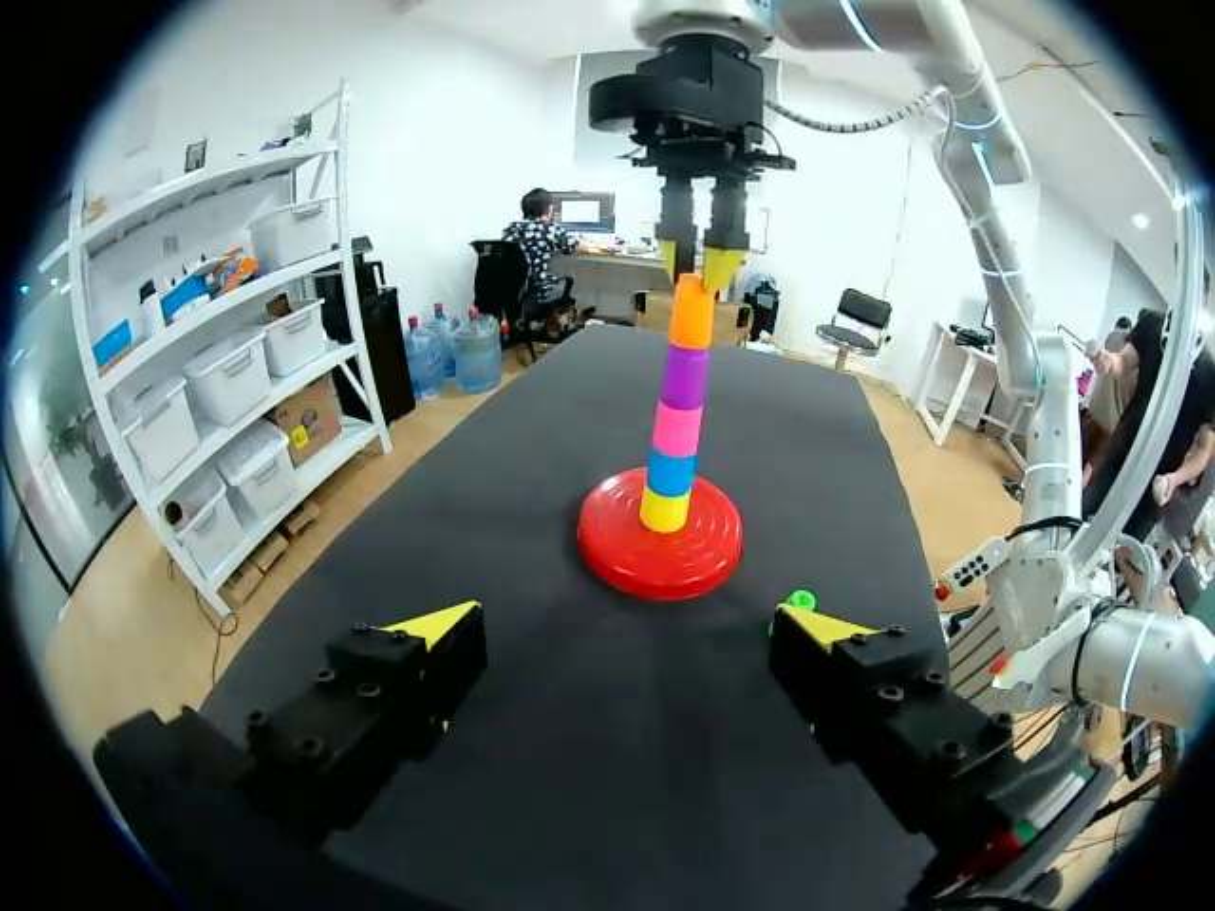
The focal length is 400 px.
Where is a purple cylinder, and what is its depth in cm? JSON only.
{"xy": [686, 374], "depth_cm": 30.6}
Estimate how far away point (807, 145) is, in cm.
191.7
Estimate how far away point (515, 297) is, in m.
2.027
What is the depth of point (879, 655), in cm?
6.8
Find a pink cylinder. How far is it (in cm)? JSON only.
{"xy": [676, 427], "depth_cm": 32.9}
